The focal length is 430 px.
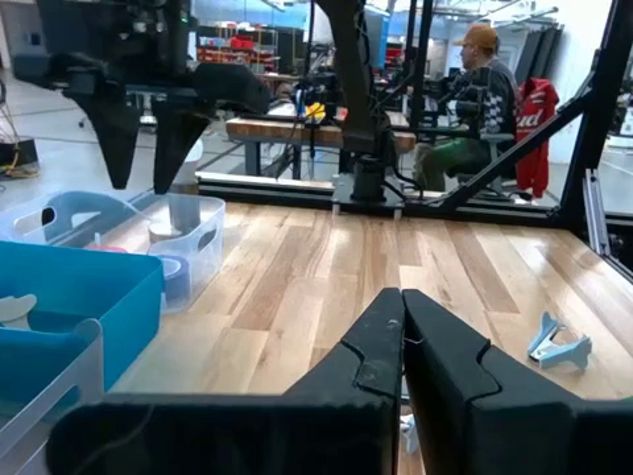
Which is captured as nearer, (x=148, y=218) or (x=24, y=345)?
(x=24, y=345)

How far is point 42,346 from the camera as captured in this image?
0.296 metres

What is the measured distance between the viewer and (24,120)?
4767mm

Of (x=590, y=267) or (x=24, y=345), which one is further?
(x=590, y=267)

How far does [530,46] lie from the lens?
3892mm

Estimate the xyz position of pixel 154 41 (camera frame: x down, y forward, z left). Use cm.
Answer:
(-14.2, 32.3, 11.6)

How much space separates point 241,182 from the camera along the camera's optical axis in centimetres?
83.3

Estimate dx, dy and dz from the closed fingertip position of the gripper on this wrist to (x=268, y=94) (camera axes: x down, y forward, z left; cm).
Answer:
(-13.3, 23.7, 5.9)

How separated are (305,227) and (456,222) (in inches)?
10.51

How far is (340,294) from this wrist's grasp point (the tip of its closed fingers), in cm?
38.5

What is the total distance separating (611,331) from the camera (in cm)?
42.4

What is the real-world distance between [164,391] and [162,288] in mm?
101

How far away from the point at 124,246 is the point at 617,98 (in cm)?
77.1

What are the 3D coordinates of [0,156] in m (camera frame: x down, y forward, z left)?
(-0.661, 3.755, 2.560)

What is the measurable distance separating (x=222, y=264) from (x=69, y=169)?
3934 mm

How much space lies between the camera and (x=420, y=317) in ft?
0.278

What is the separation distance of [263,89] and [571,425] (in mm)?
337

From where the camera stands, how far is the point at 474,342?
72mm

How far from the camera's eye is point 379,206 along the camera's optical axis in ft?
2.432

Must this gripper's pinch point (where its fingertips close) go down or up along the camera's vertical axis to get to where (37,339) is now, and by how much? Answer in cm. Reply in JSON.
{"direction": "down", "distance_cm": 4.6}

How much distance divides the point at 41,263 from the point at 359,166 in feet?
1.579

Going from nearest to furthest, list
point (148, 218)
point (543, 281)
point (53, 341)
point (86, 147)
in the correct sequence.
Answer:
point (53, 341), point (543, 281), point (148, 218), point (86, 147)

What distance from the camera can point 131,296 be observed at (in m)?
0.355

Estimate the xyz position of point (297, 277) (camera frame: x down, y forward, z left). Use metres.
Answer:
(0.049, 0.526, 0.022)

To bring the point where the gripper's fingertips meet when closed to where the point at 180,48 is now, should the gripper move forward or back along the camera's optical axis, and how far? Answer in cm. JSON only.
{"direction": "forward", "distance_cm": 23.0}

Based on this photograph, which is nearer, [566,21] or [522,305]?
[522,305]

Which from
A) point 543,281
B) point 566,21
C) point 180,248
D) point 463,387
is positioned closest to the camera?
point 463,387
